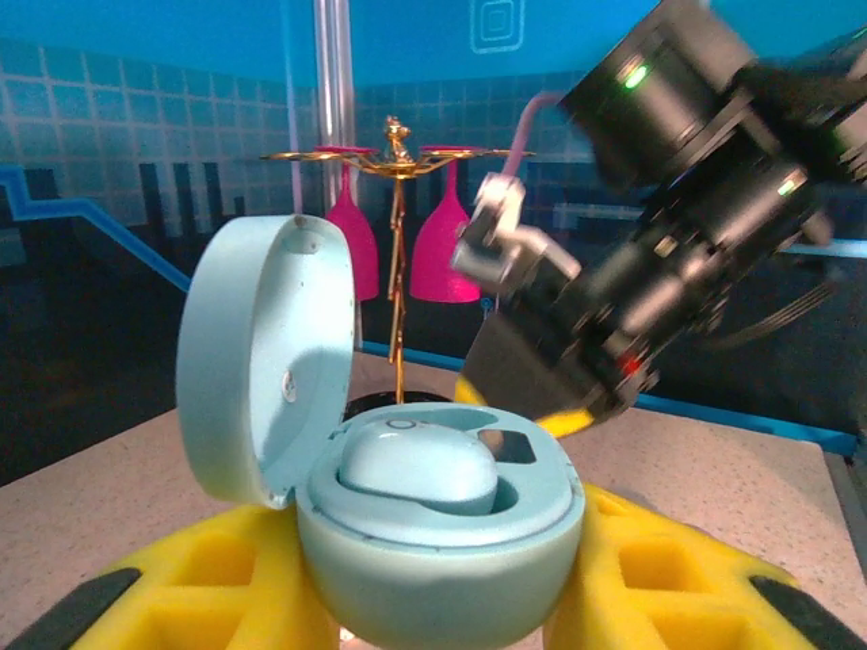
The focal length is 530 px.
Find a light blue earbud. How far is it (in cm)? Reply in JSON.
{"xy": [435, 466], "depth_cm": 6.6}
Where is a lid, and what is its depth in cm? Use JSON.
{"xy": [266, 339], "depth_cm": 7.6}
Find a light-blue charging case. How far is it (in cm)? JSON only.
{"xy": [411, 574], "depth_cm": 5.6}
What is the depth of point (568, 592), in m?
0.067
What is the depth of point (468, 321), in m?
0.827
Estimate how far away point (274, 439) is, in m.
0.076
